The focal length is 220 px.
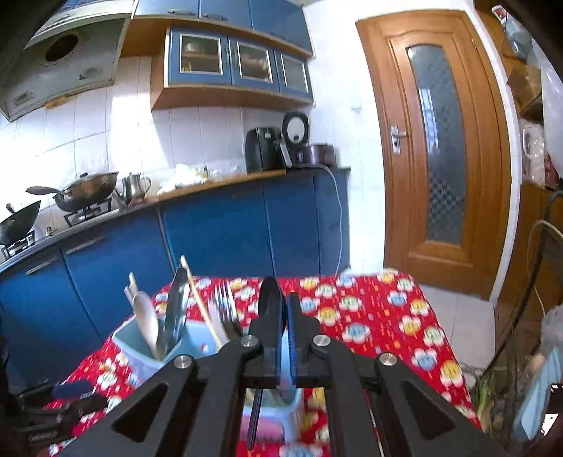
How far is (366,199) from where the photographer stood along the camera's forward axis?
140.4cm

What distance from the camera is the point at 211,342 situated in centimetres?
18.9

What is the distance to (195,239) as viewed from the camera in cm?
75.3

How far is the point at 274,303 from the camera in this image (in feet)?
0.372

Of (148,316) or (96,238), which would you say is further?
(96,238)

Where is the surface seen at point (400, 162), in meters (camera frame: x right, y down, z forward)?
(0.731, -0.502, 1.117)

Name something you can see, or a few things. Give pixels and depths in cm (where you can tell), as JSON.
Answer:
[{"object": "wooden door", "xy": [440, 151], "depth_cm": 91.9}, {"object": "box", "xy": [140, 344], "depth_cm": 19.2}, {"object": "black spoon", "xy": [270, 298]}]

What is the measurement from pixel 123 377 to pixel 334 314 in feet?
1.182

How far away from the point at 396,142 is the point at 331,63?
783 mm

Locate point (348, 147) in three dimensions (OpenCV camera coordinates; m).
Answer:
(0.463, -0.675, 1.352)

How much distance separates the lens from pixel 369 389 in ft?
0.201

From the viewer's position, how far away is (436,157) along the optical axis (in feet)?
3.113

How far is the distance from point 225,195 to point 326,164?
0.810 metres

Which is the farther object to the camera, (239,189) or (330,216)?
(330,216)

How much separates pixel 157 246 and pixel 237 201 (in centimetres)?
36.6

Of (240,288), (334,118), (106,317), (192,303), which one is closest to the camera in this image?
(192,303)

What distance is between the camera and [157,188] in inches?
40.56

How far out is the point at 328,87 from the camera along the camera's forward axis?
124.6cm
